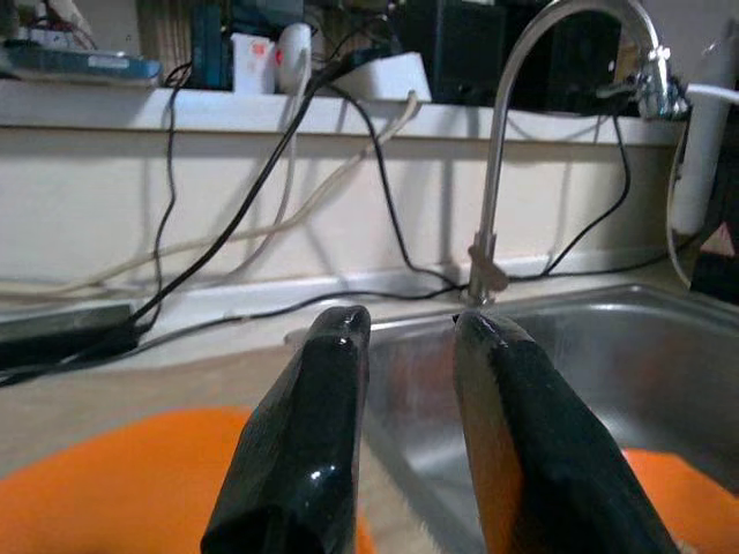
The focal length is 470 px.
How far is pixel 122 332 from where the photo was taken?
0.443m

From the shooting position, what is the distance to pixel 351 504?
60 millimetres

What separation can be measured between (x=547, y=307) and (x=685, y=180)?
281mm

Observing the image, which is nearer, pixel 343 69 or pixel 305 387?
pixel 305 387

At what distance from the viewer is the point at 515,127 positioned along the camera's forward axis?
1.923 feet

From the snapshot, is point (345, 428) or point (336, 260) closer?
point (345, 428)

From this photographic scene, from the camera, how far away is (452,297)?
24.17 inches

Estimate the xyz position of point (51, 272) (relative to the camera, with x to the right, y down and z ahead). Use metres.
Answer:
(-0.313, -0.006, 0.453)

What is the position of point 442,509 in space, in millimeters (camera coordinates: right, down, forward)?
(41, 134, 270)

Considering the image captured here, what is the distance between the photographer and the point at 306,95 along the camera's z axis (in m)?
0.476

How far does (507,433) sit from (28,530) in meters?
0.281

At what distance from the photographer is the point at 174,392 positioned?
37.5cm

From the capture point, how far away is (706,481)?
1.603 ft

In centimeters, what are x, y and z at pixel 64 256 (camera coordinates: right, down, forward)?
(-30.1, -2.2, 45.3)

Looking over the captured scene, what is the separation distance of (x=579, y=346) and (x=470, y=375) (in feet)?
1.928

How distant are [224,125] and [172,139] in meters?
0.050

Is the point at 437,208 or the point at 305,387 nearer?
the point at 305,387

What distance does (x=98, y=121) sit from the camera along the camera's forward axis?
1.365ft

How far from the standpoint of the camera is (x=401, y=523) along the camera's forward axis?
0.255 m

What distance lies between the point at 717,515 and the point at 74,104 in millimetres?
721

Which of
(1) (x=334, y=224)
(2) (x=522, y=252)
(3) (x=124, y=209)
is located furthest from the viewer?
(2) (x=522, y=252)

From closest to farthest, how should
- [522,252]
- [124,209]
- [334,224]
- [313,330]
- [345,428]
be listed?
[345,428], [313,330], [124,209], [334,224], [522,252]

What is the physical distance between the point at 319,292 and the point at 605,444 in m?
0.517
